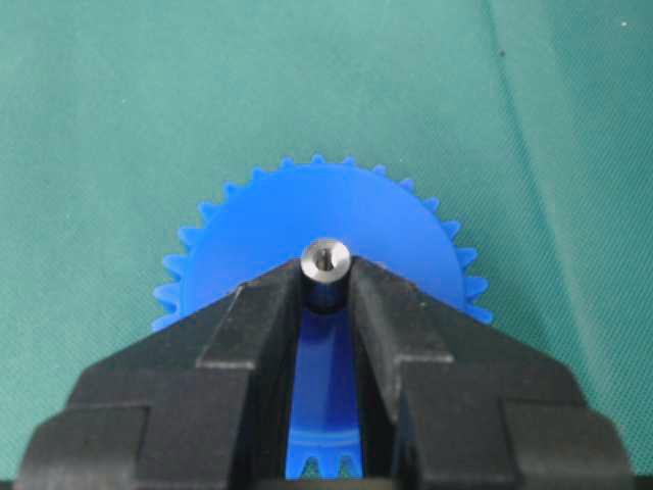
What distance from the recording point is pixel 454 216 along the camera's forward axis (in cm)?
21.7

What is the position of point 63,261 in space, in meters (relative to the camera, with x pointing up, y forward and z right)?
(-0.002, 0.211, -0.082)

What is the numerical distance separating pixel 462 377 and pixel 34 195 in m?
0.18

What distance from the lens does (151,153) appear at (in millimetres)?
222

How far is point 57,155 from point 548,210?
16.4 cm

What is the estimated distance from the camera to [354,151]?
223mm

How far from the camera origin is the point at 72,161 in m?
0.22

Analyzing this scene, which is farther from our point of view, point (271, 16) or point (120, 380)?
point (271, 16)

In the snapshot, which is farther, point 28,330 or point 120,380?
point 28,330

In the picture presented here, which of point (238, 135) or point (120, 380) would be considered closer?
point (120, 380)

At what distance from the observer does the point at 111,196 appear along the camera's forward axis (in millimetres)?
217

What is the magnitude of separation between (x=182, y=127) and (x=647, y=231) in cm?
15.8

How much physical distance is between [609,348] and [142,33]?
189mm

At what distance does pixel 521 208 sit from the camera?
0.22 meters

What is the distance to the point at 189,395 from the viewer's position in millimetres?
79

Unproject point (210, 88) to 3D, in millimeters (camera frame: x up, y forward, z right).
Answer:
(57, 229, -38)

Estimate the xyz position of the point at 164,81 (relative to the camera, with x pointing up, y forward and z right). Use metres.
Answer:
(0.060, 0.229, -0.054)

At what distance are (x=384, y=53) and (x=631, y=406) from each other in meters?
0.14

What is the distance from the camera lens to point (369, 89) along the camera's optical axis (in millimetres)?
230

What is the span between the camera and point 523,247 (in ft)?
0.70

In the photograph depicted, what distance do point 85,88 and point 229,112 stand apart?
5.0cm
